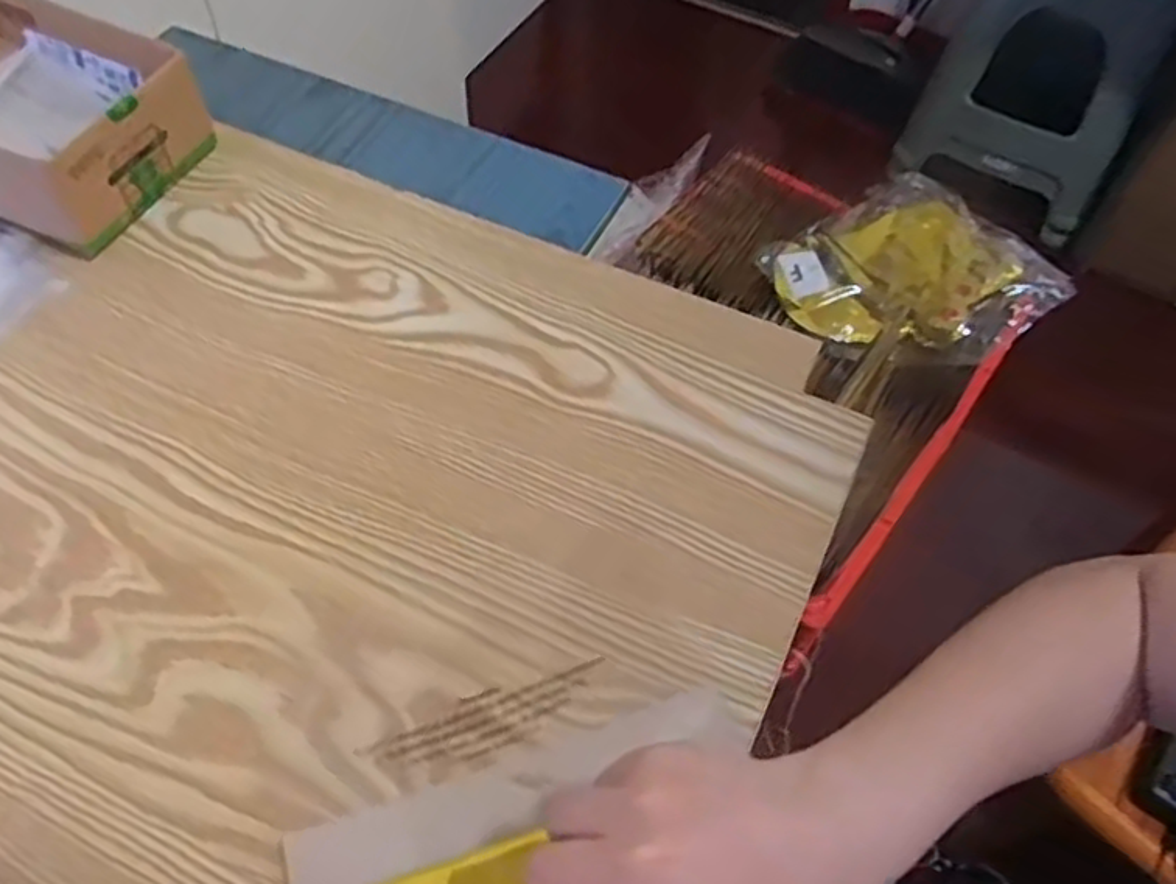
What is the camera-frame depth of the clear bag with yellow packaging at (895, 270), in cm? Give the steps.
Edges: (763, 274), (1065, 274)
Physical span parallel to the image plane ≈ 28.9 cm
Span in pixels = 1065 − 763 = 302 px
Focal length ≈ 910 px
Distance from the camera = focal length × physical span ÷ span in pixels = 910 × 28.9 ÷ 302 = 87.1 cm
